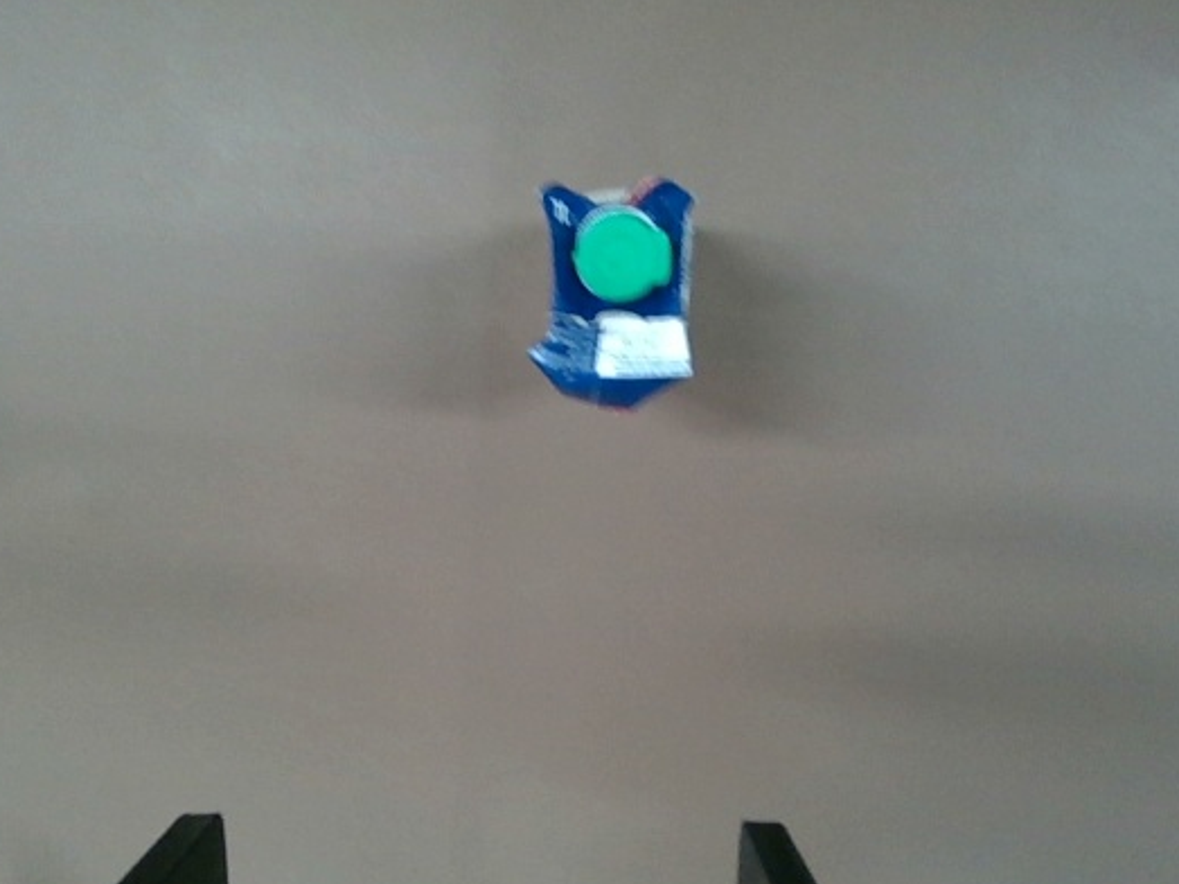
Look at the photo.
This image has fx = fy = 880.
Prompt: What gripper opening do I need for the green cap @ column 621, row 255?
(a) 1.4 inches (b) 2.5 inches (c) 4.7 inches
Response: a

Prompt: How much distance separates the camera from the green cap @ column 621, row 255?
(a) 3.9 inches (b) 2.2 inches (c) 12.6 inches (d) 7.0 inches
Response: c

